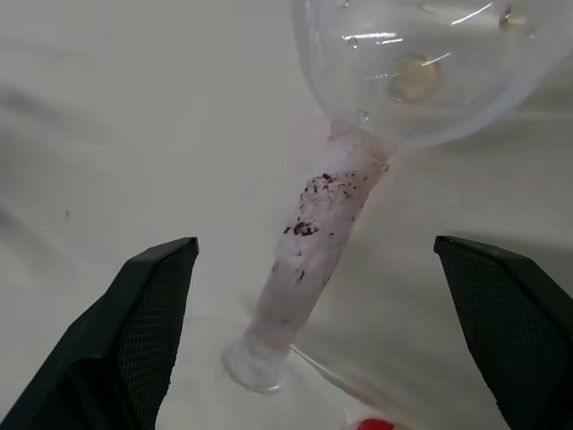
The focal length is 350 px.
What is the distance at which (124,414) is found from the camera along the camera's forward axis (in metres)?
0.061

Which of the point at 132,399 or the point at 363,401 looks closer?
the point at 132,399

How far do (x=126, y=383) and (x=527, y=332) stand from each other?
0.242ft

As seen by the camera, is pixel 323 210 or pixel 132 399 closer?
pixel 132 399

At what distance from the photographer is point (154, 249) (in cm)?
9.0

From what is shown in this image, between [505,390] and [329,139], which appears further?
[329,139]

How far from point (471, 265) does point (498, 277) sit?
0.011 meters

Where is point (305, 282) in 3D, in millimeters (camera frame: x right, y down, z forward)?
(6, 19, 99)

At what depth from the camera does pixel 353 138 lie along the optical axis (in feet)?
0.316

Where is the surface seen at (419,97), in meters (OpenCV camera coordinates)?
(0.036, -0.032, 0.094)

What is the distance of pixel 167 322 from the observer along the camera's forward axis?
0.077m

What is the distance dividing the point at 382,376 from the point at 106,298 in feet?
0.347

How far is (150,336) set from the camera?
0.225 feet

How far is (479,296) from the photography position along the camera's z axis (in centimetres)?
8.1

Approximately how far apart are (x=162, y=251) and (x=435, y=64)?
0.085m

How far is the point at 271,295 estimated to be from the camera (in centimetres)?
10.2

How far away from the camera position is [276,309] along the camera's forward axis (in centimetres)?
10.4
